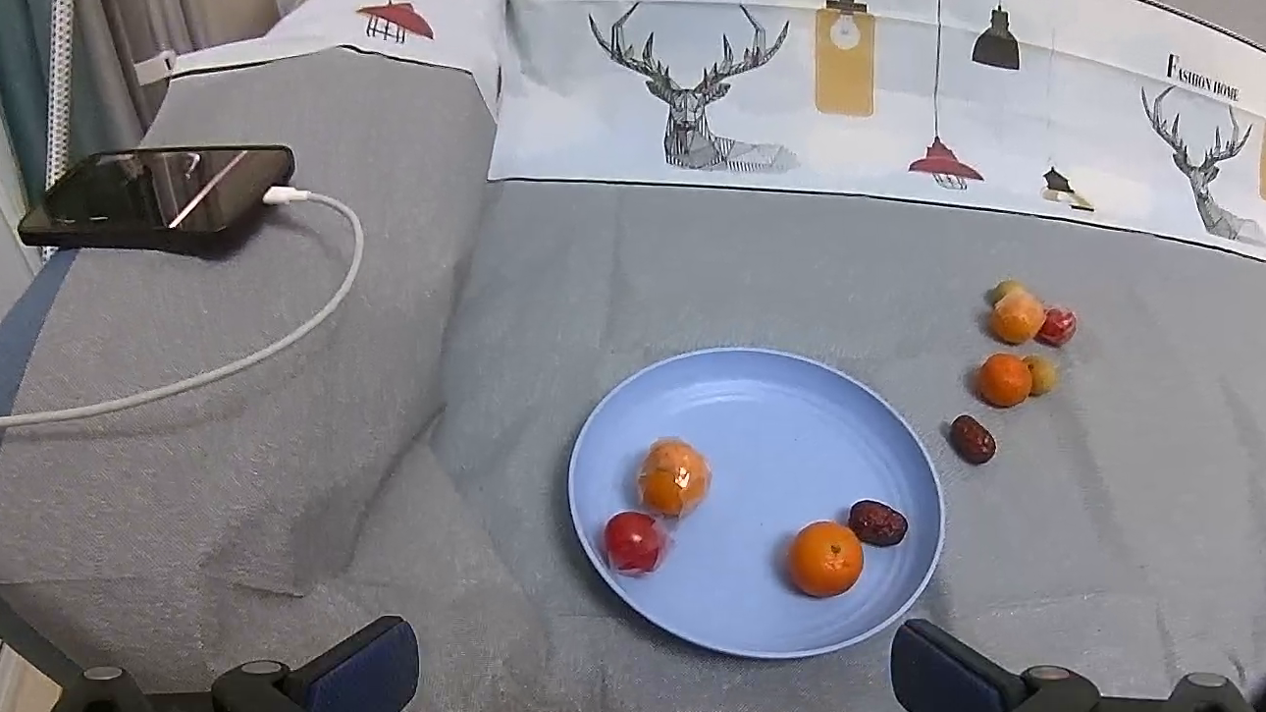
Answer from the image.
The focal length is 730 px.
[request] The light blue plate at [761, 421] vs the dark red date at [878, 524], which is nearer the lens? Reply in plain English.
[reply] The dark red date is nearer the lens.
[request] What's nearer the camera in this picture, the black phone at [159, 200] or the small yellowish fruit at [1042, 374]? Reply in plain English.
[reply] It's the black phone.
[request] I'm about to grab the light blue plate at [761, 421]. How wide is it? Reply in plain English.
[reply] About 20.0 cm across.
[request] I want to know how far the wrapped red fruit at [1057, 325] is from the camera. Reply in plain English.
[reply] Somewhere near 49.0 cm.
